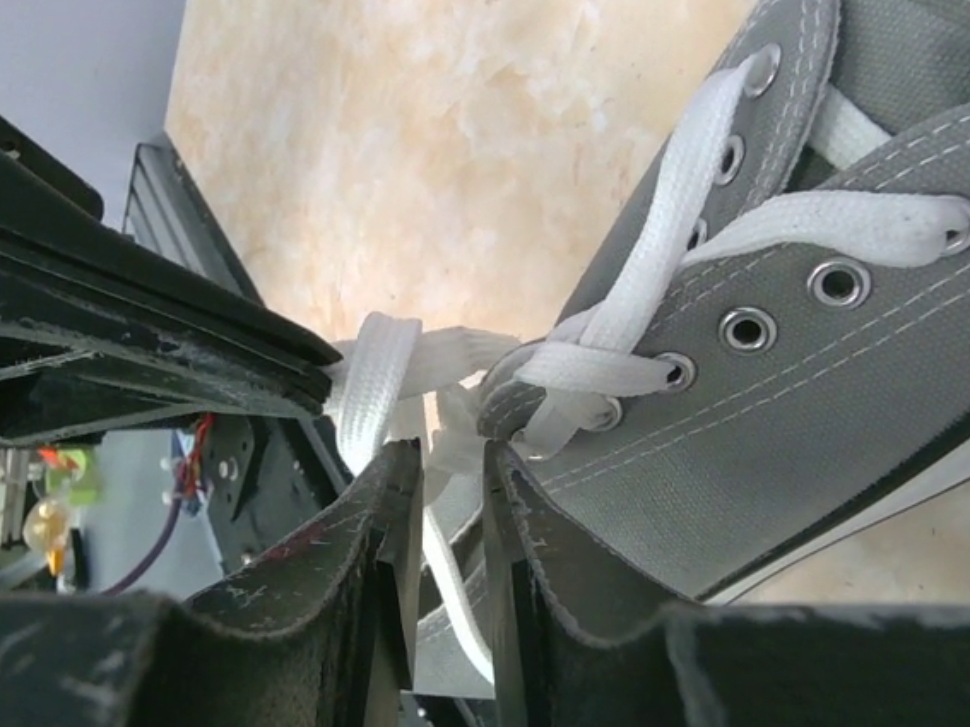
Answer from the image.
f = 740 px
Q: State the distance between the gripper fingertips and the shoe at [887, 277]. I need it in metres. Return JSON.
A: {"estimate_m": 0.084}
